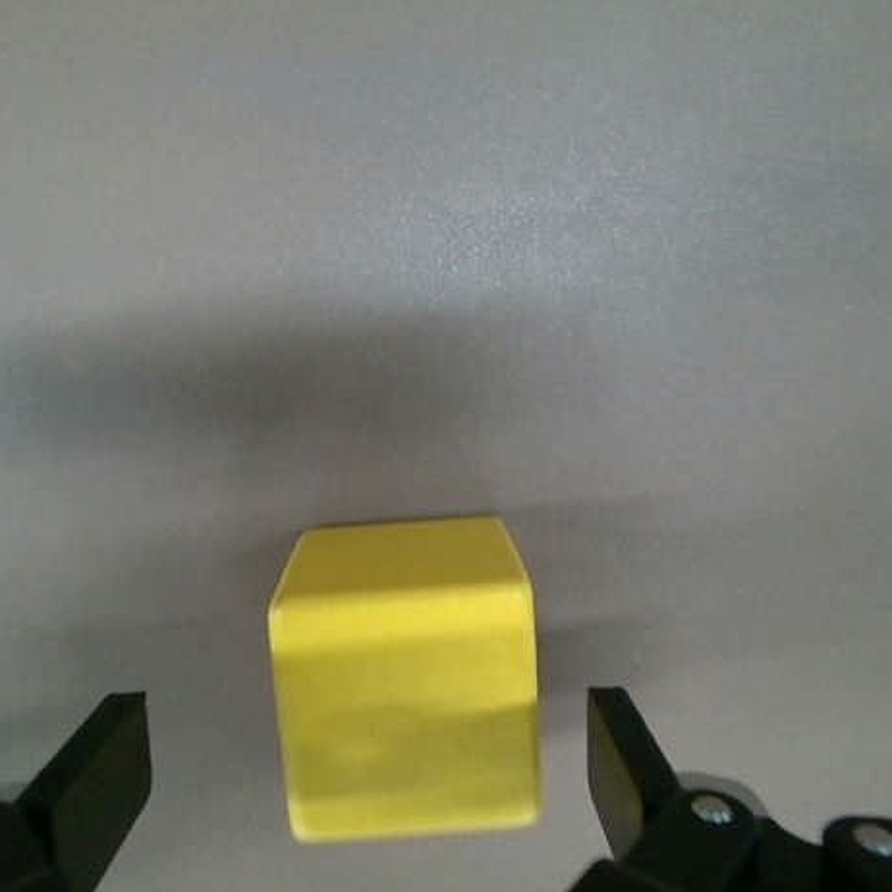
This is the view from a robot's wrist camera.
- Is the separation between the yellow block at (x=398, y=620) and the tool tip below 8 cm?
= Yep
